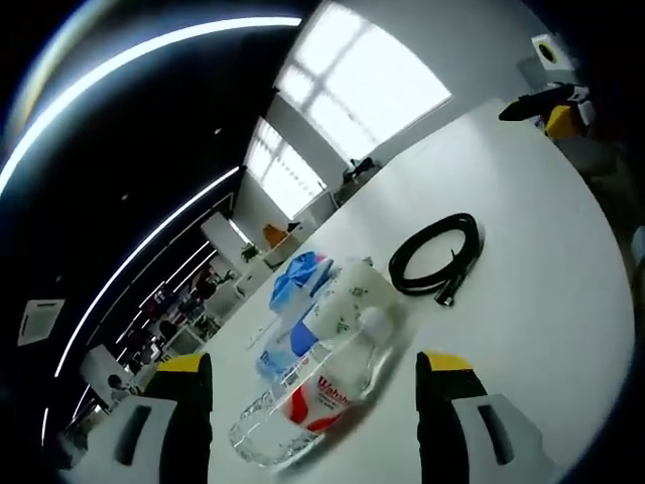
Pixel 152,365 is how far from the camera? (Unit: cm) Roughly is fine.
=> About 171 centimeters
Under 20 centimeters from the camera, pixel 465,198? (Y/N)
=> N
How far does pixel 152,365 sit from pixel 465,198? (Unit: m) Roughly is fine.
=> About 3.04 meters
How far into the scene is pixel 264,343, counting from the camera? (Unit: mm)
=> About 402 millimeters
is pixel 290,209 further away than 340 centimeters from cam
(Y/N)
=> Y
